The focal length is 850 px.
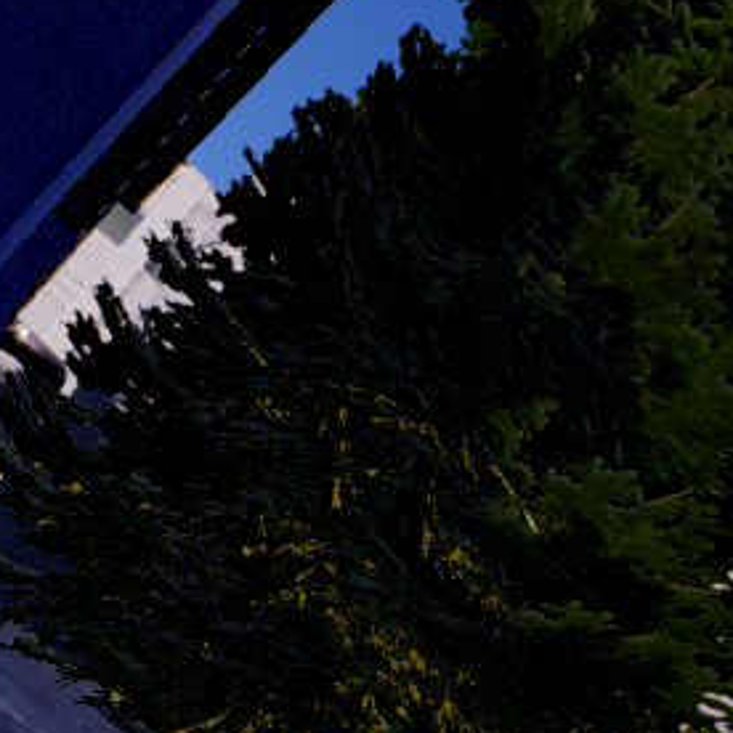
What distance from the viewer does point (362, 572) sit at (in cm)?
591

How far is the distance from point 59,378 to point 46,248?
1711cm

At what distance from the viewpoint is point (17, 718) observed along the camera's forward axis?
669 cm

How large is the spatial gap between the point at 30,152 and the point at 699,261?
15.3ft

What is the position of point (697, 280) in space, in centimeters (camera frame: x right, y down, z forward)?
(224, -53, 604)

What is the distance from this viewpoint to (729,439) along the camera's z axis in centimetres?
616

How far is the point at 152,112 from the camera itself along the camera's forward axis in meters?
13.2

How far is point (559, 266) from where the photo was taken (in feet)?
23.2

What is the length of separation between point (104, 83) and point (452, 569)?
16.7 ft

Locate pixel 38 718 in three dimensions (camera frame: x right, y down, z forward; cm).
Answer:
(-301, 324, 727)

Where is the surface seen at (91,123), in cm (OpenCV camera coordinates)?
(-85, -72, 273)

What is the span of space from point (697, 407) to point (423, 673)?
277cm

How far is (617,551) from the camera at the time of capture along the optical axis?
509 centimetres

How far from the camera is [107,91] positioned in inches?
108

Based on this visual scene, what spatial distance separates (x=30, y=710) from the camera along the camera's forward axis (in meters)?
7.38

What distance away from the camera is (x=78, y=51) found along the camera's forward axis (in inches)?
107
